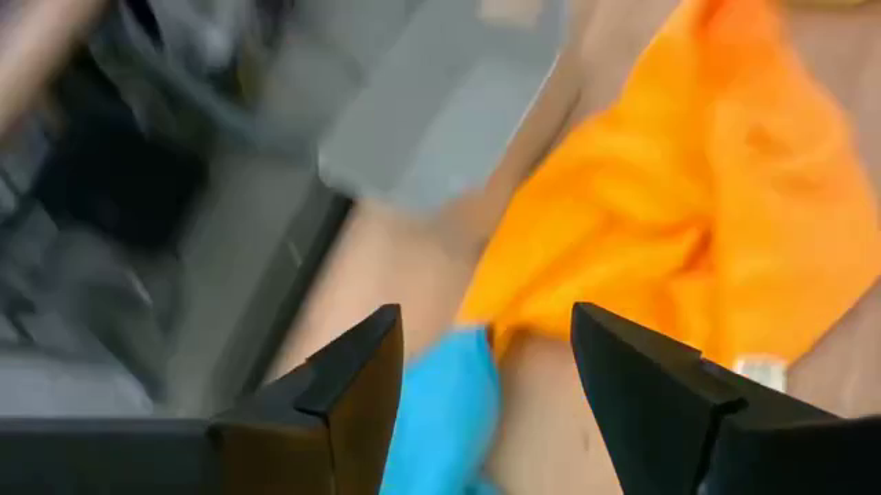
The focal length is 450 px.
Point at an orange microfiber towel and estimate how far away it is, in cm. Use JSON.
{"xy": [690, 220], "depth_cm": 26.4}
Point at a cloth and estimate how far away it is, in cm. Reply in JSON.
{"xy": [450, 389], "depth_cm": 27.2}
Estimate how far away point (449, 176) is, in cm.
39.1
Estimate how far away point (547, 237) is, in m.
0.309
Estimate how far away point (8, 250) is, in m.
1.903
